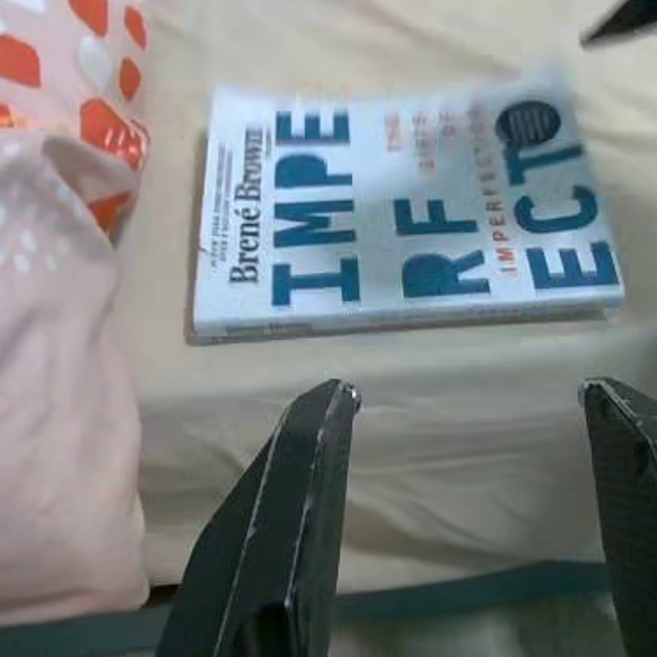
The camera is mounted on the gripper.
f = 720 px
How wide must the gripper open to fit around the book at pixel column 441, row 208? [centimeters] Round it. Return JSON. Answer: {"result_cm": 19}
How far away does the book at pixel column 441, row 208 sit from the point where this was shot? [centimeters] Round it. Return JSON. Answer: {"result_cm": 35}
